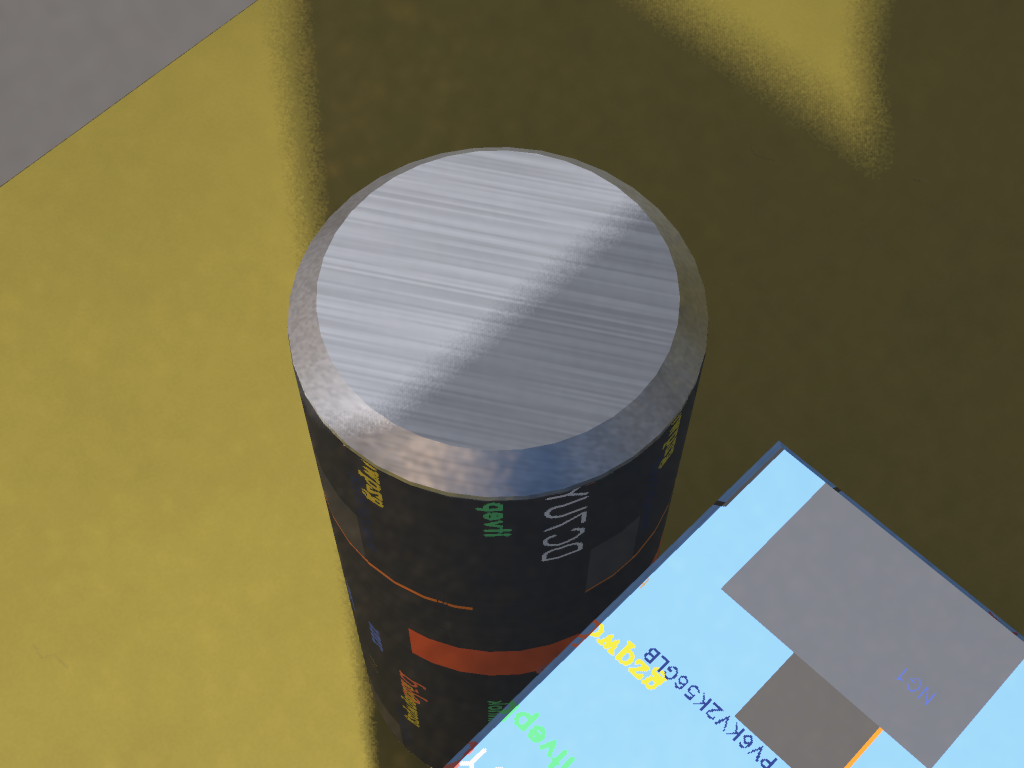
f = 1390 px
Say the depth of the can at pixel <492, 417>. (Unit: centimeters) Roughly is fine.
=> ~16 cm.
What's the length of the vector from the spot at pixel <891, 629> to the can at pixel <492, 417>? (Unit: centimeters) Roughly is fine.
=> ~6 cm.
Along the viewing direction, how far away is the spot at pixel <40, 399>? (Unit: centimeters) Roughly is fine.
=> ~32 cm.
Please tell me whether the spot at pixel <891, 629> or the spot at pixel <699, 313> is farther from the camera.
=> The spot at pixel <699, 313>.
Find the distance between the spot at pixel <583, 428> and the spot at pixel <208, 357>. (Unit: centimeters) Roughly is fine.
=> ~18 cm.
